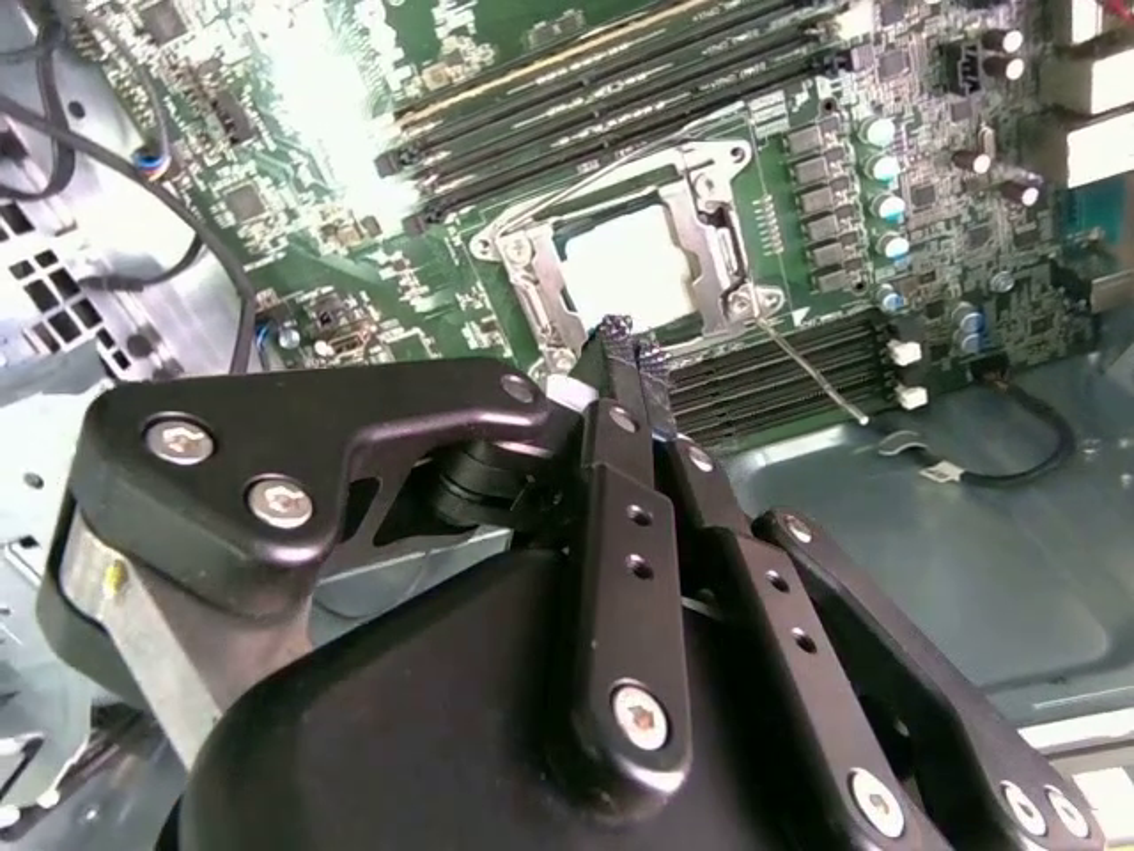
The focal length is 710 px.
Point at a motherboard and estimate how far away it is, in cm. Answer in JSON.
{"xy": [869, 185], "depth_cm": 24.1}
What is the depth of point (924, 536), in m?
0.234
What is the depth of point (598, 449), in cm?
10.7
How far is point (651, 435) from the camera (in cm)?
12.2
